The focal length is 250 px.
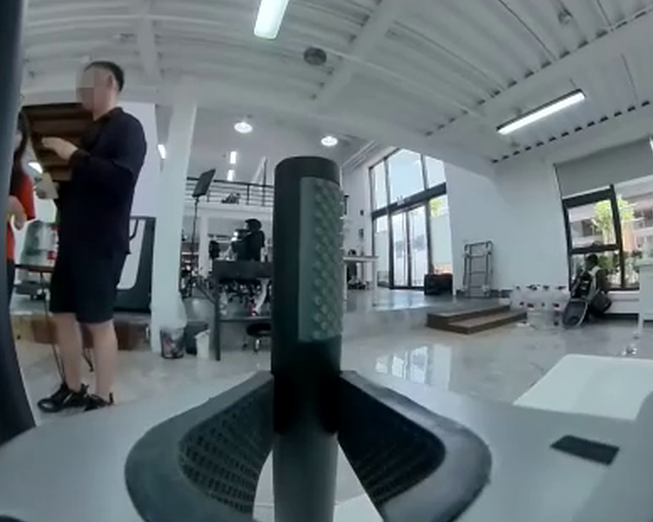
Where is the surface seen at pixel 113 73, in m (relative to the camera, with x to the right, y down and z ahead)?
(-0.980, -0.875, 0.779)

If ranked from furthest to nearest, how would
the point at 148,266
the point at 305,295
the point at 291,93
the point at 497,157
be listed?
the point at 497,157 > the point at 291,93 > the point at 148,266 > the point at 305,295

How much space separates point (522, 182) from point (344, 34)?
4203 millimetres

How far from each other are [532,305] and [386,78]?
4268mm

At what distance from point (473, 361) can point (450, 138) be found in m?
3.367

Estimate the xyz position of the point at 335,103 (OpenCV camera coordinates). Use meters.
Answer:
(0.145, -2.014, 2.941)

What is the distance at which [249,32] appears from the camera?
5.825 ft

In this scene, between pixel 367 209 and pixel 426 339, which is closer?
pixel 426 339

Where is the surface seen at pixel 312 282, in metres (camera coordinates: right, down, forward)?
(-0.006, 0.008, 0.100)

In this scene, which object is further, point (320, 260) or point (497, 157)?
point (497, 157)

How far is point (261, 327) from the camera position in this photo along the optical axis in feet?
7.860

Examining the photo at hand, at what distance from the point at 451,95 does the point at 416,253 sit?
3.283m

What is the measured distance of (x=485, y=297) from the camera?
15.517ft

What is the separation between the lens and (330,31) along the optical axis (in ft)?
6.027

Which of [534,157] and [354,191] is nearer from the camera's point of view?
[534,157]

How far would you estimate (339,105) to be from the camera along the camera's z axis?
297.3 centimetres

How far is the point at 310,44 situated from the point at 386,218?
4.056 m

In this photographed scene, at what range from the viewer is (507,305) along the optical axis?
411.9 cm

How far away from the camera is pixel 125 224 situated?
35.84 inches

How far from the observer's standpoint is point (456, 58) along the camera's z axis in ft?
6.821

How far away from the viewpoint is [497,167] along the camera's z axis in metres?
4.468

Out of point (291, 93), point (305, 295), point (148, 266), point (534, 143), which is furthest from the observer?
point (534, 143)

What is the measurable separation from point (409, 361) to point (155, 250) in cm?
253.4
